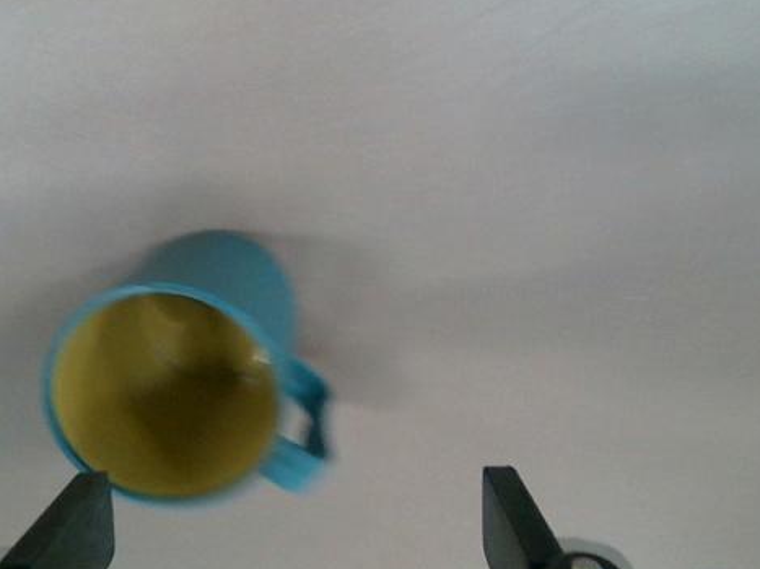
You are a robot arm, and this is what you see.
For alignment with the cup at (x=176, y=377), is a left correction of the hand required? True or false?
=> True.
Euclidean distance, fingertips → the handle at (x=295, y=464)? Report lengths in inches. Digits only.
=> 4.4
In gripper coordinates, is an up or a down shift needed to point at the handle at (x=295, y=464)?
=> down
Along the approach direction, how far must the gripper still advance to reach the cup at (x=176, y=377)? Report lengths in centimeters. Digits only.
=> 12.2
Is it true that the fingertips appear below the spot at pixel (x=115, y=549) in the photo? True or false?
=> False.
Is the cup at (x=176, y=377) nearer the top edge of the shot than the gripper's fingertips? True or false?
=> True.
